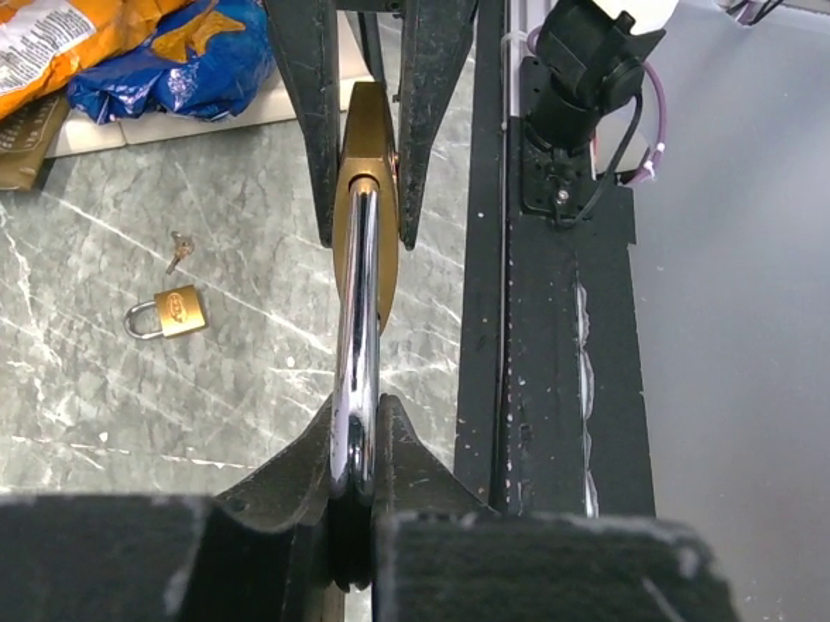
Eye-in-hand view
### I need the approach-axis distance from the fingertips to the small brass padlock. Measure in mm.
around 207 mm

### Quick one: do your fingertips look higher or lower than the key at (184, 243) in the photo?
lower

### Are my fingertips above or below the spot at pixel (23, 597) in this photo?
above

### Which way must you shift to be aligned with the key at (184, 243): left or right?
left

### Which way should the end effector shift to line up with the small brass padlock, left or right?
left

